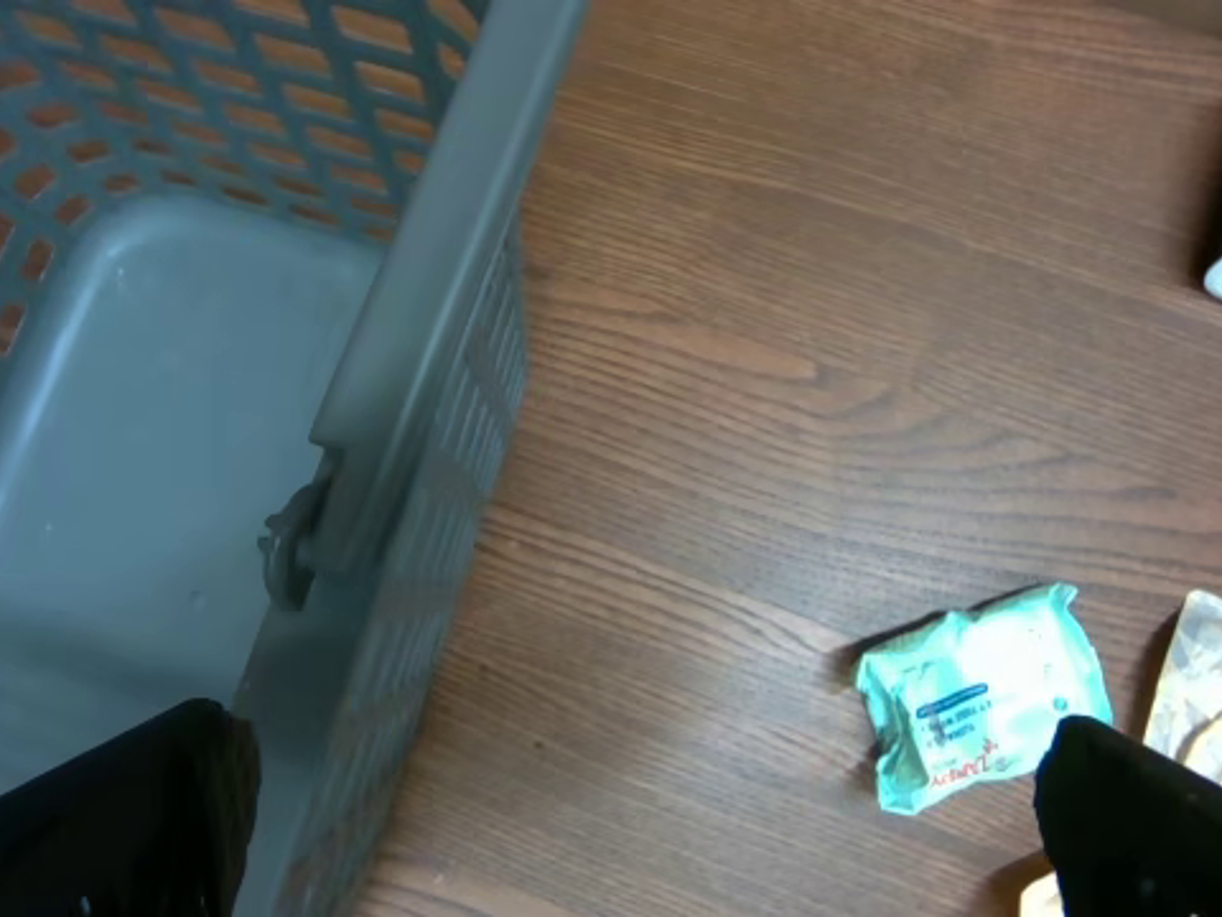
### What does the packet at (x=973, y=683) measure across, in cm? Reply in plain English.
The width across the packet at (x=973, y=683) works out to 7.4 centimetres.

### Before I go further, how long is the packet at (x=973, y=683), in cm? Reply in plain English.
The physical length of the packet at (x=973, y=683) comes to roughly 10.4 centimetres.

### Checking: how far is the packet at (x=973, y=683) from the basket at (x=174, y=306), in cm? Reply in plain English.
Going straight from the packet at (x=973, y=683) to the basket at (x=174, y=306) covers 41.4 centimetres.

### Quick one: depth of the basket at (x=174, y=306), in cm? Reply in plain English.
The image puts the basket at (x=174, y=306) at a depth of 39.9 centimetres.

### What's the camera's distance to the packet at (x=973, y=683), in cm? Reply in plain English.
From the lens, the packet at (x=973, y=683) is about 36.6 centimetres away.

